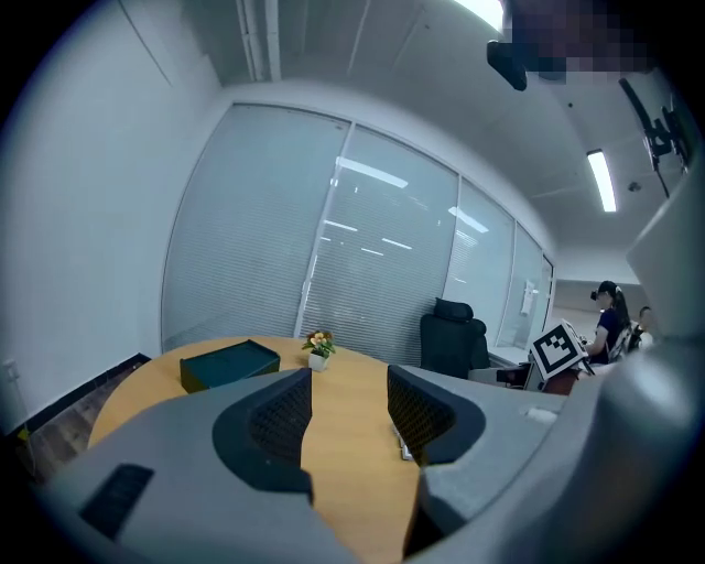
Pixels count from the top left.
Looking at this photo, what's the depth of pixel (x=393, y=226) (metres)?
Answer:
I'd estimate 1.194 metres.
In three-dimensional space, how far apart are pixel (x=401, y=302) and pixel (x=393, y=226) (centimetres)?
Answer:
Around 58.1 centimetres.
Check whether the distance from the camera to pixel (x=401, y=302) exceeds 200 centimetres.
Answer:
no
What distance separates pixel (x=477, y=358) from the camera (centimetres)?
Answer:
Depth: 115.2 centimetres.
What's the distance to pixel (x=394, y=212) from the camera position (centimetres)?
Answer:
Pixel (x=394, y=212) sits about 119.2 centimetres away.
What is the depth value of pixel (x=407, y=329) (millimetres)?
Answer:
About 1264 millimetres.
